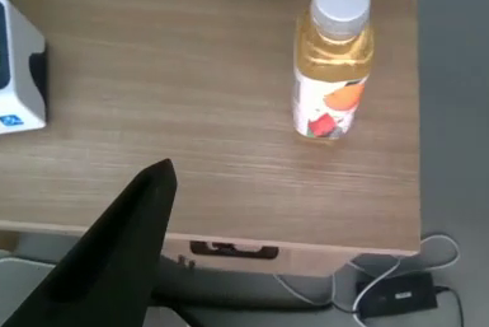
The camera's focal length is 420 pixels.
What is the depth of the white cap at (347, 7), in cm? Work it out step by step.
Real size ≈ 3.8 cm
Endpoints: (310, 7), (368, 7)
Apparent size = 368 − 310 = 58 px
Distance = focal length × real size ÷ apparent size = 420 × 3.8 ÷ 58 = 27.5 cm
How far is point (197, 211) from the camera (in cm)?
41.0
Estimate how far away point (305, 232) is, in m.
0.410
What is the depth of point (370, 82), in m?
0.460
